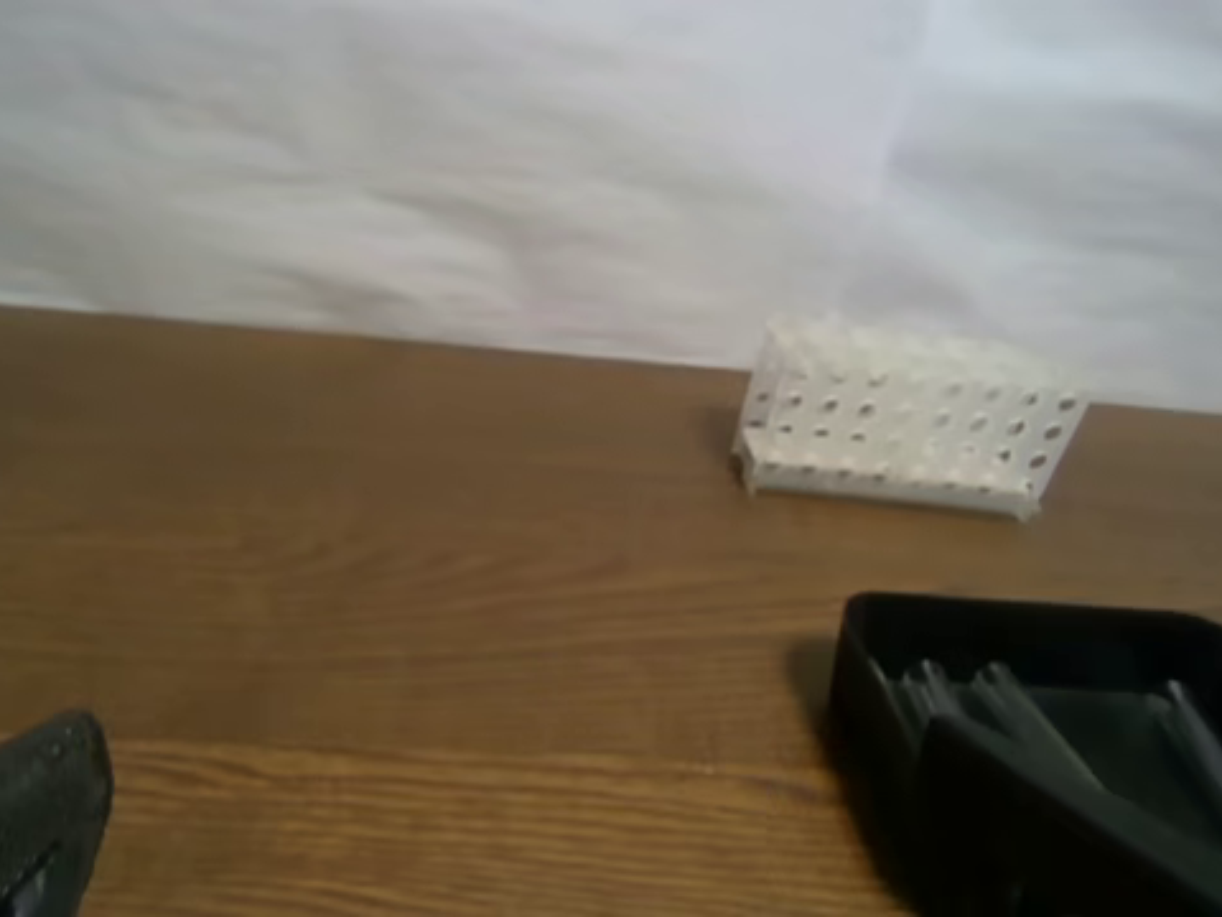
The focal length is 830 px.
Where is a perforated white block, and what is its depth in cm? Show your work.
Position in the image: (892, 416)
Edges: (746, 401), (1073, 435)
Apparent span = √((1073 - 746)² + (435 - 401)²) = 329 px
True span ≈ 19.0 cm
Distance = focal length × true span / apparent span = 830 × 19.0 / 329 = 47.9 cm
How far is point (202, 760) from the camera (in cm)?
29.1
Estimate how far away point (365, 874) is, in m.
0.261
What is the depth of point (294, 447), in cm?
47.8
